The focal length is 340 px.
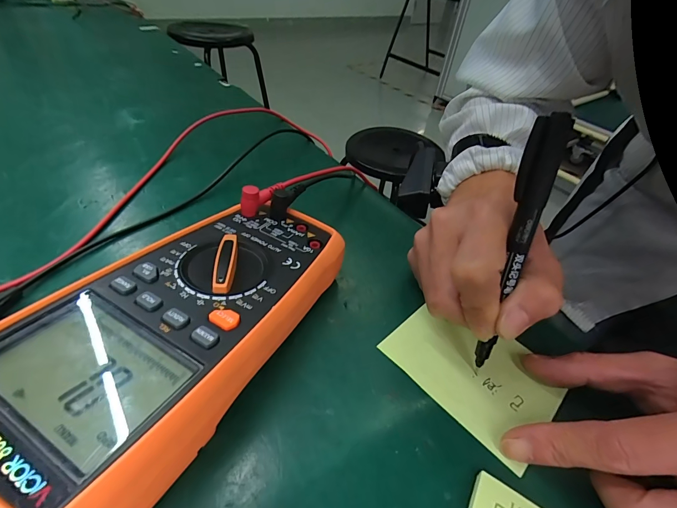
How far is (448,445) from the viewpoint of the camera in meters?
0.164

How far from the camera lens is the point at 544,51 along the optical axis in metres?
0.273

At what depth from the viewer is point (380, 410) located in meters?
0.173

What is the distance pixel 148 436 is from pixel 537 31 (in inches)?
14.02

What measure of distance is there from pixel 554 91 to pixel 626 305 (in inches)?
13.57

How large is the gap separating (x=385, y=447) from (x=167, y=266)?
14.0 cm

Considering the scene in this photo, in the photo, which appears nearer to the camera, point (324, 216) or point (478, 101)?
point (324, 216)

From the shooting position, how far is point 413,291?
237 mm

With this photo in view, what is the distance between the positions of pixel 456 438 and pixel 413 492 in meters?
0.034

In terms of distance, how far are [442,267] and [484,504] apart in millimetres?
106

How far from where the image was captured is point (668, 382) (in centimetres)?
15.7

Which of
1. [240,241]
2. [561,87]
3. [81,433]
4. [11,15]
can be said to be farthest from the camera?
[11,15]

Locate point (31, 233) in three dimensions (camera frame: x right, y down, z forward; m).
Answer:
(-0.218, -0.014, 0.239)

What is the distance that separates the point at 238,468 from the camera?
147 mm

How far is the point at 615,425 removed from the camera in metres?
0.142

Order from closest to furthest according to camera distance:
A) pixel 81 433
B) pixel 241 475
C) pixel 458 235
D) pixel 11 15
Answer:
1. pixel 81 433
2. pixel 241 475
3. pixel 458 235
4. pixel 11 15

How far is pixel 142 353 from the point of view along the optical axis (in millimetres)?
138

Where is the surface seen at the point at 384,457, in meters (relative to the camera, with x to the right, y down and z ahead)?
(0.021, 0.095, 0.157)

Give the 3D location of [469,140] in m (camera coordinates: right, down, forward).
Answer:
(0.117, -0.102, 0.301)

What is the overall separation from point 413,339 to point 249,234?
4.63 inches

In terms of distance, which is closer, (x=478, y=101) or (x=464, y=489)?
(x=464, y=489)

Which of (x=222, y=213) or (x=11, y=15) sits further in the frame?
(x=11, y=15)

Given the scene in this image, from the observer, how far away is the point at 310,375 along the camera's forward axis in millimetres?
181
